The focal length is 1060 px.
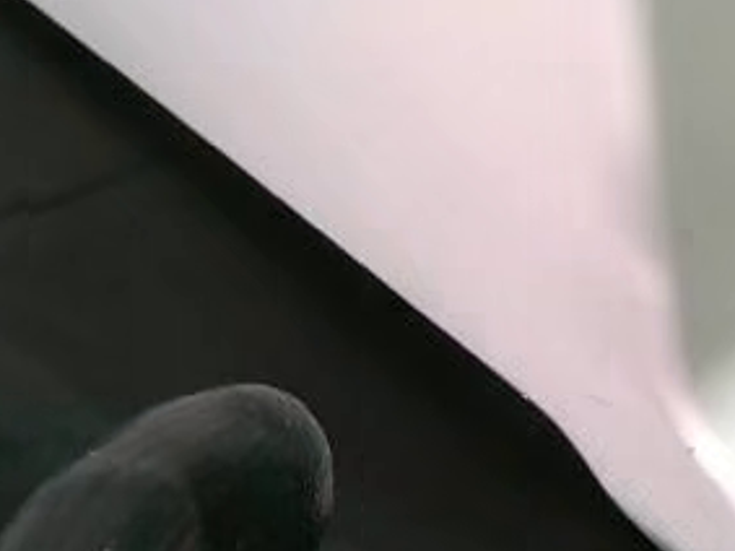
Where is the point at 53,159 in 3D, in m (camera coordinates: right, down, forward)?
(-0.091, -0.034, 0.336)

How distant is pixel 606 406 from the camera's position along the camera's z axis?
6.66 inches

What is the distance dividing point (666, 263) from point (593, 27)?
33mm

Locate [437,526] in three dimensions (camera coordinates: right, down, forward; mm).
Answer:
(14, 49, 206)

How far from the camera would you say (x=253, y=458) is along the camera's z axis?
0.286ft

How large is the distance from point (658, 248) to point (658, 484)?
0.179 ft

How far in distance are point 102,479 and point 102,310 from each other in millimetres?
205

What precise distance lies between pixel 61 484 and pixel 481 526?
0.14m

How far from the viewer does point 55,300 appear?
11.08 inches

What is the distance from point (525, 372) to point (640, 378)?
0.04 meters

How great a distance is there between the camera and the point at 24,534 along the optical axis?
7.3cm

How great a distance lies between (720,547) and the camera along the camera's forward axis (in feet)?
0.54

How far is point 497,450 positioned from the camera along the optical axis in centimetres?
21.8

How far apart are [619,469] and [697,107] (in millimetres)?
78

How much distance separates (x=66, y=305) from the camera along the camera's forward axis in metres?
0.28

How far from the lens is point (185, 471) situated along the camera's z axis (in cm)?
7.9

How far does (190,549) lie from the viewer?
0.07 meters

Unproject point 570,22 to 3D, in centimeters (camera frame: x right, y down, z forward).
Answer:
(2.3, -2.9, 12.1)
